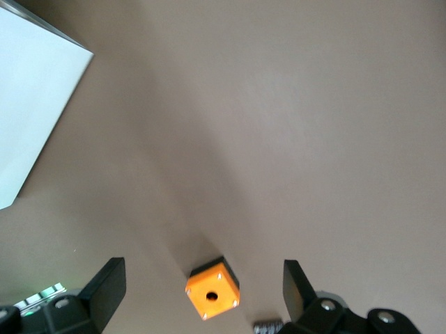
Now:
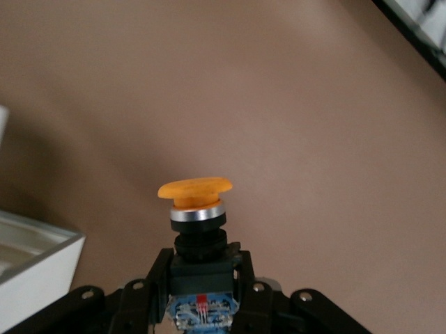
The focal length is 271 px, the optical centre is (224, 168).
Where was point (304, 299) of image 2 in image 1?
on the gripper
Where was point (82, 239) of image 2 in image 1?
[90, 53]
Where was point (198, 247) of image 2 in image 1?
moved
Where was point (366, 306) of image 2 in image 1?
[319, 187]
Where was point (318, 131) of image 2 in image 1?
[327, 10]
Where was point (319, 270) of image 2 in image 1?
[288, 143]
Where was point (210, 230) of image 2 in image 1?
moved
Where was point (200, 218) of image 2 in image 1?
out of view
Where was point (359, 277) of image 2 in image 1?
[322, 161]
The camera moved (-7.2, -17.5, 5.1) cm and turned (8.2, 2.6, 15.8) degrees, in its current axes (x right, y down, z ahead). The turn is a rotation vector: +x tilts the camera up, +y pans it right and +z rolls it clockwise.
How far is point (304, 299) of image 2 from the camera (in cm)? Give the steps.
In image 1: it moves with the camera, so can't triangulate
Estimated depth ≈ 10.6 cm
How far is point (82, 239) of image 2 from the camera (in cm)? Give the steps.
In image 1: (90, 53)
Lens distortion: small
With the camera's turn undone = (90, 53) rotated by (-8.2, -2.6, -15.8) degrees = (59, 135)
Parallax in y = 135 - 239 = -104 px
Pixels from centre = 135 - 168 = -33 px
Depth = (focal length * move down - pixels from centre * move ahead) / parallax = (271 * (-17.5) - (-33) * 5.1) / (-104) = (-4742.5 - (-168.3)) / (-104) = -4574.2 / (-104) = 44.0 cm
